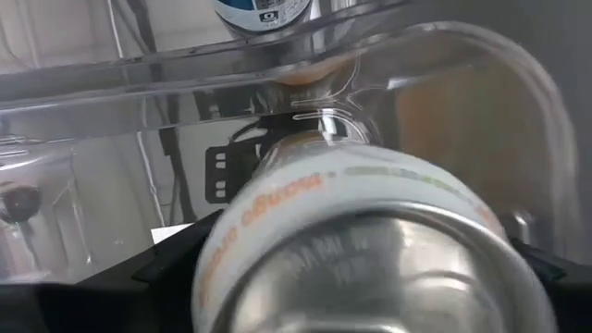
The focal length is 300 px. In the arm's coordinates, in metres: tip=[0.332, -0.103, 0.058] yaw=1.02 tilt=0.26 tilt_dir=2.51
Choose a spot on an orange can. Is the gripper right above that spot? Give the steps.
Orange can: at (351, 230)
Spot straight below the gripper: (326, 219)
Offset right in the picture ≈ -0.001 m
Offset up in the picture ≈ 0.011 m, ignoring height (the point only appears below the landing spot because of the viewpoint)
Picture right, in the arm's axes = (cos(yaw), sin(yaw)) = (cos(1.02), sin(1.02)) = (0.523, 0.852)
Picture up, in the arm's axes = (-sin(yaw), cos(yaw)) = (-0.852, 0.523)
Move = offset right × picture right + offset up × picture up = -0.001 × (0.523, 0.852) + 0.011 × (-0.852, 0.523) = (-0.010, 0.005) m
Target = tip + move = (0.332, -0.103) + (-0.010, 0.005) = (0.322, -0.098) m
Distance to move = √((-0.010)² + 0.005²) = 0.011 m
Lined up (within 0.02 m)? 0.011 < 0.02, so yes
